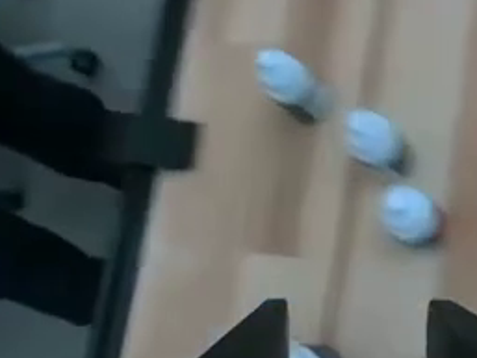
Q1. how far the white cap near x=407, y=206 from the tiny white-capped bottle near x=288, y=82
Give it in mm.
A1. 73 mm

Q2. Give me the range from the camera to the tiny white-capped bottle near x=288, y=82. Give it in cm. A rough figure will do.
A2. 24 cm

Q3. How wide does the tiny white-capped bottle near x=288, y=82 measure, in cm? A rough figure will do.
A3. 2 cm

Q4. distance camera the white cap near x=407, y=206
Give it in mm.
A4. 203 mm

